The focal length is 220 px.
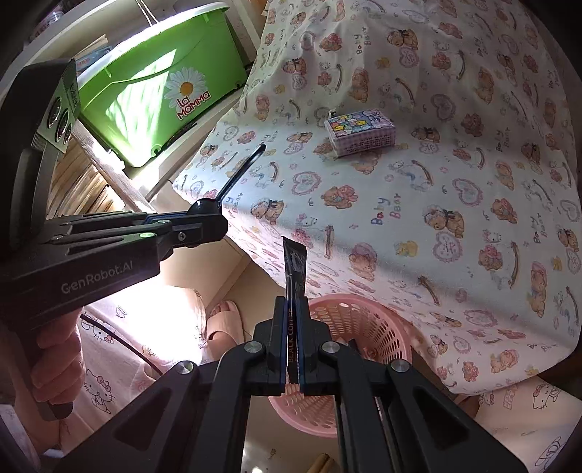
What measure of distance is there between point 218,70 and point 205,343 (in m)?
0.653

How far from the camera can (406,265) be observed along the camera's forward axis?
0.487 feet

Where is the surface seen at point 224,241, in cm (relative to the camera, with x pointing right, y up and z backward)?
(-18.3, 1.2, -59.7)

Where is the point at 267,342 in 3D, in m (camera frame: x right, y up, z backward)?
(-0.010, -0.040, -0.086)

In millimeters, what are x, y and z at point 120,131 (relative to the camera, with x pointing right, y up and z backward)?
(-346, 231, -309)

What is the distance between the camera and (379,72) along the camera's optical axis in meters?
0.199

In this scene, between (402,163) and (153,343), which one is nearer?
(402,163)

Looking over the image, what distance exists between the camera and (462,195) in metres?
0.159

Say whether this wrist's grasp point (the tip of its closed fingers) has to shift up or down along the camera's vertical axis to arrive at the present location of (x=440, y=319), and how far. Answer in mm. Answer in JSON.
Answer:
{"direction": "down", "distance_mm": 38}

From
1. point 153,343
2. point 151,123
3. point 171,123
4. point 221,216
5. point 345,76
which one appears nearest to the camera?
point 221,216

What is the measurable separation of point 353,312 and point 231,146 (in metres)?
0.369

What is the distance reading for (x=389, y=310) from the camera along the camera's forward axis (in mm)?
327

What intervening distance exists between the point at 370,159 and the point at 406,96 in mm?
108

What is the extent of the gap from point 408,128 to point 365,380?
0.911 feet

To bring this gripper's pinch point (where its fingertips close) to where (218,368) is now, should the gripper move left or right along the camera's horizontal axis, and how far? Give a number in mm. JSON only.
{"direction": "left", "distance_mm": 26}

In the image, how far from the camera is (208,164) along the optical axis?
1.066 feet

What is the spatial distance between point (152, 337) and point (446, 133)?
506 millimetres

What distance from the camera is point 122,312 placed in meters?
0.254

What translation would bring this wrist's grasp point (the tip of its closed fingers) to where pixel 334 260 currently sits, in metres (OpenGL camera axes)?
(0.038, 0.023, -0.068)

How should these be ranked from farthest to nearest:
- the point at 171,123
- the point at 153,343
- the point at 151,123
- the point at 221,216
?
the point at 171,123, the point at 151,123, the point at 153,343, the point at 221,216

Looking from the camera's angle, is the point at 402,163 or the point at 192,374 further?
the point at 402,163

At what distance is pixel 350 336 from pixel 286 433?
321 mm

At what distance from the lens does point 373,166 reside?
21.2 centimetres

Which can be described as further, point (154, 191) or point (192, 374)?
point (154, 191)

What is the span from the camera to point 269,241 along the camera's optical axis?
10.60 inches

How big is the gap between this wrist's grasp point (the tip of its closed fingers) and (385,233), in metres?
0.095

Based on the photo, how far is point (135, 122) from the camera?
1.069 feet
